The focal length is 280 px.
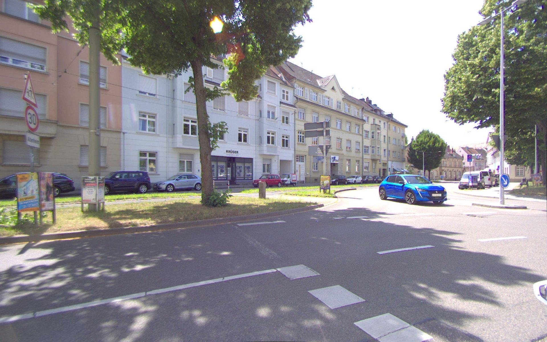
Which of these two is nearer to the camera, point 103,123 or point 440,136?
point 103,123

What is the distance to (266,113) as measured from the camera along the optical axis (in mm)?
39600

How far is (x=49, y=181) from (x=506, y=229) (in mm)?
11658

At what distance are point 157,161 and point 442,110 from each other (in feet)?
89.3

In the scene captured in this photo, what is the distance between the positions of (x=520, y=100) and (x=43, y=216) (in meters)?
25.9

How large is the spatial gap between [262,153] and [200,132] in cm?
2544

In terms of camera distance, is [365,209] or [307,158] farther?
[307,158]

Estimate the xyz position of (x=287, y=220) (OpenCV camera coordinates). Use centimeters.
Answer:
(33, 130, 808)

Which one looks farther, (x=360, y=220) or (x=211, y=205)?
(x=211, y=205)

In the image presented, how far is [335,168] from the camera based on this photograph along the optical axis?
50420 millimetres

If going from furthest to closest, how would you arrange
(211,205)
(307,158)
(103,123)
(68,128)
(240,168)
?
(307,158), (240,168), (103,123), (68,128), (211,205)

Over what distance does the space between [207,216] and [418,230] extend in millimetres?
5540

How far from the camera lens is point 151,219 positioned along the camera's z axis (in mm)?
7174

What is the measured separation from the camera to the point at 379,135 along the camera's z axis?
6463cm

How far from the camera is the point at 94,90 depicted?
375 inches

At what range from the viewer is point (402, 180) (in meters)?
14.5

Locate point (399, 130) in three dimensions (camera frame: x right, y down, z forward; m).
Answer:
(33.01, -10.95, 74.62)

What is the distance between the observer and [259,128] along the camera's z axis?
35.5 m

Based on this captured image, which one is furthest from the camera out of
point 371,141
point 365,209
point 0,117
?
point 371,141

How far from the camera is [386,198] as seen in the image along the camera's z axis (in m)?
15.1

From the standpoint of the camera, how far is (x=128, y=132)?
24.2 metres

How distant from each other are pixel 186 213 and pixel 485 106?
21974 millimetres

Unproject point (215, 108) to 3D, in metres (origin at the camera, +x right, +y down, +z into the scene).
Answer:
(-6.64, -6.78, 30.85)
